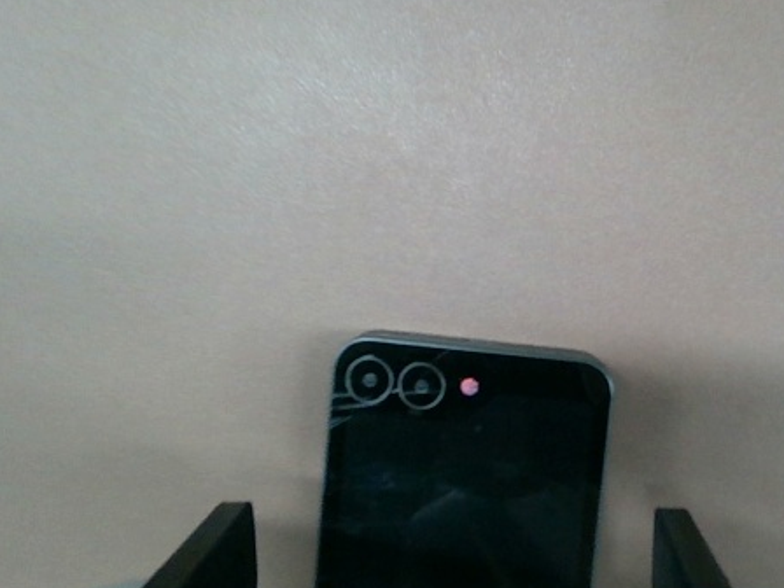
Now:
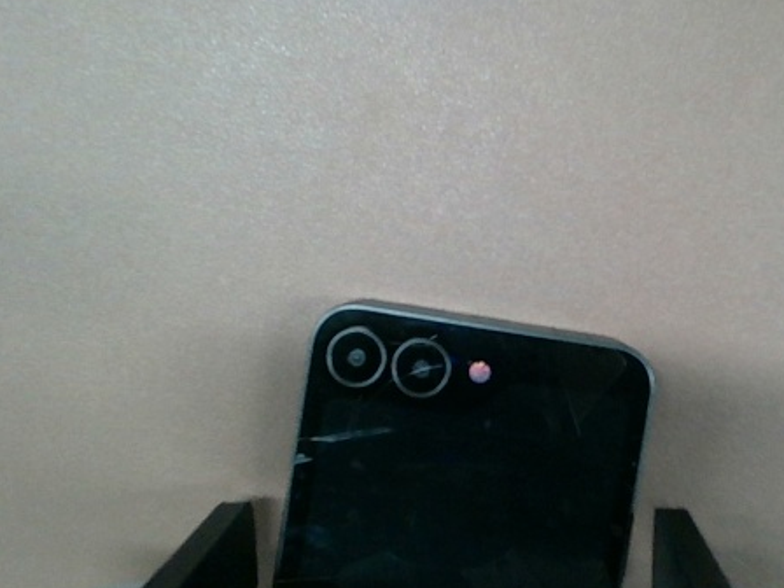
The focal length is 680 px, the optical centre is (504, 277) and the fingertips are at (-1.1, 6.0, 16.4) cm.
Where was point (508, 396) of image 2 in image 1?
[493, 405]
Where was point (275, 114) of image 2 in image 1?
[294, 183]
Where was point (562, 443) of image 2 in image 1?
[539, 443]
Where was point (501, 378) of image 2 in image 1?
[487, 391]
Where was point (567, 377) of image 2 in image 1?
[542, 387]
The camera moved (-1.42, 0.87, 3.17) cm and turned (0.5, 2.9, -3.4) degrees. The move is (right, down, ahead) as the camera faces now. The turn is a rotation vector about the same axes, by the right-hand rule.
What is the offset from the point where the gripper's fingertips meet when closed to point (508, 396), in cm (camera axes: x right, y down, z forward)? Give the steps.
Same point in image 1: (493, 405)
Lens distortion: small
With the camera's turn undone = (493, 405) rotated by (-0.5, -2.9, 3.4) degrees = (451, 410)
Parallax in x = 451 − 508 = -57 px
Pixels from centre = 451 − 504 = -53 px
Depth = (focal length × move right − pixels from centre × move ahead) ÷ parallax = (680 × (-1.42) − (-53) × 3.17) ÷ (-57) = (-965.6 − (-168.01)) ÷ (-57) = -797.59 ÷ (-57) = 14.0 cm
Right of the camera = (x − centre x) × depth ÷ focal length = (508 − 504) × 14.0 ÷ 680 = 0.1 cm
Down from the camera = (y − centre y) × depth ÷ focal length = (396 − 277) × 14.0 ÷ 680 = 2.5 cm
Offset = (right, down, depth) − fingertips = (0.1, 2.5, 14.0) − (-1.1, 6.0, 16.4) = (1.2, -3.5, -2.4) cm
Between the fingers? no
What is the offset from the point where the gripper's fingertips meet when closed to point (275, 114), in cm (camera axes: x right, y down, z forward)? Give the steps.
Same point in image 1: (294, 183)
Lens distortion: small
With the camera's turn undone = (294, 183) rotated by (-0.5, -2.9, 3.4) degrees = (262, 174)
Parallax in y = 174 − 114 = 60 px
Pixels from centre = 174 − 277 = -103 px
Depth = (focal length × move down − pixels from centre × move ahead) ÷ parallax = (680 × 0.87 − (-103) × 3.17) ÷ 60 = (591.6 − (-326.51)) ÷ 60 = 918.11 ÷ 60 = 15.3 cm
Right of the camera = (x − centre x) × depth ÷ focal length = (275 − 504) × 15.3 ÷ 680 = -5.2 cm
Down from the camera = (y − centre y) × depth ÷ focal length = (114 − 277) × 15.3 ÷ 680 = -3.7 cm
Offset = (right, down, depth) − fingertips = (-5.2, -3.7, 15.3) − (-1.1, 6.0, 16.4) = (-4.1, -9.7, -1.1) cm
Between the fingers? no
